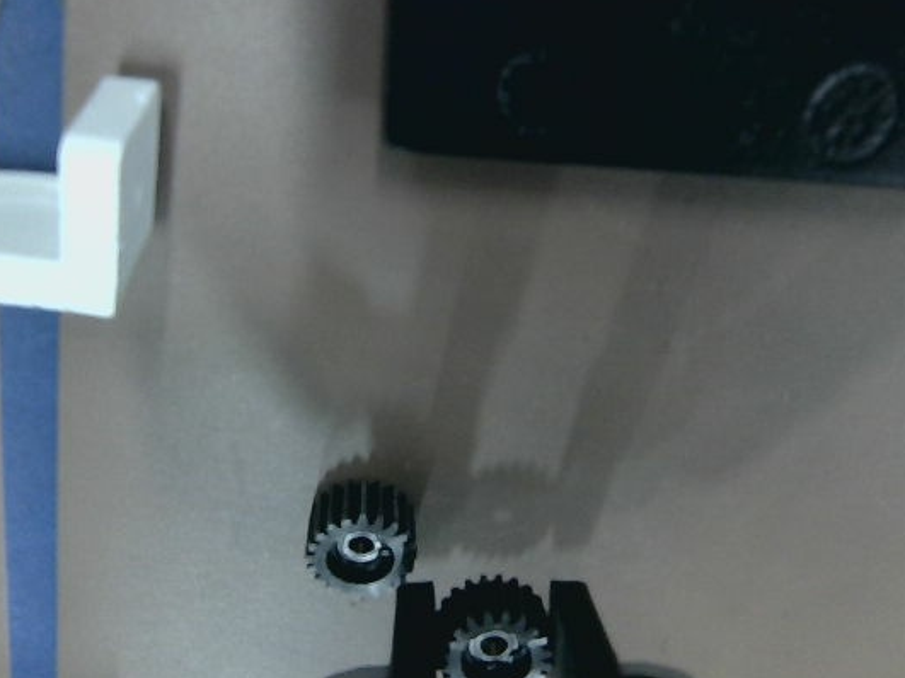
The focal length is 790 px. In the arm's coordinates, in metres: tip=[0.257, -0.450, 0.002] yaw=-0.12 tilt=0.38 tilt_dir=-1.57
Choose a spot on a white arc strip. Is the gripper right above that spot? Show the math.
White arc strip: at (103, 191)
Going straight down, the gripper lands at: (492, 630)
Offset right in the picture ≈ -0.050 m
Offset up in the picture ≈ 0.100 m
Picture right, in the arm's axes = (cos(yaw), sin(yaw)) = (cos(-0.12), sin(-0.12)) = (0.993, -0.120)
Picture up, in the arm's axes = (-sin(yaw), cos(yaw)) = (0.120, 0.993)
Move = offset right · picture right + offset up · picture up = -0.050 · (0.993, -0.120) + 0.100 · (0.120, 0.993) = (-0.038, 0.105) m
Goal = tip + move = (0.257, -0.450) + (-0.038, 0.105) = (0.219, -0.345) m
Distance to move = √((-0.038)² + 0.105²) = 0.112 m
Lined up (within 0.02 m)? 0.112 ≥ 0.02, so no
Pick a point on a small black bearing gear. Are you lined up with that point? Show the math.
Small black bearing gear: at (493, 644)
Going straight down, the gripper lands at: (492, 630)
Offset right in the picture ≈ -0.002 m
Offset up in the picture ≈ 0.005 m
Picture right, in the arm's axes = (cos(yaw), sin(yaw)) = (cos(-0.12), sin(-0.12)) = (0.993, -0.120)
Picture up, in the arm's axes = (-sin(yaw), cos(yaw)) = (0.120, 0.993)
Move = offset right · picture right + offset up · picture up = -0.002 · (0.993, -0.120) + 0.005 · (0.120, 0.993) = (-0.001, 0.005) m
Goal = tip + move = (0.257, -0.450) + (-0.001, 0.005) = (0.256, -0.445) m
Distance to move = √((-0.001)² + 0.005²) = 0.005 m
Lined up (within 0.02 m)? 0.005 < 0.02, so yes
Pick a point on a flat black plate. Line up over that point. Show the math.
Flat black plate: at (682, 53)
Going straight down, the gripper lands at: (492, 630)
Offset right in the picture ≈ 0.024 m
Offset up in the picture ≈ 0.111 m
Picture right, in the arm's axes = (cos(yaw), sin(yaw)) = (cos(-0.12), sin(-0.12)) = (0.993, -0.120)
Picture up, in the arm's axes = (-sin(yaw), cos(yaw)) = (0.120, 0.993)
Move = offset right · picture right + offset up · picture up = 0.024 · (0.993, -0.120) + 0.111 · (0.120, 0.993) = (0.037, 0.107) m
Goal = tip + move = (0.257, -0.450) + (0.037, 0.107) = (0.294, -0.343) m
Distance to move = √(0.037² + 0.107²) = 0.113 m
Already lined up (within 0.02 m)? 0.113 ≥ 0.02, so no
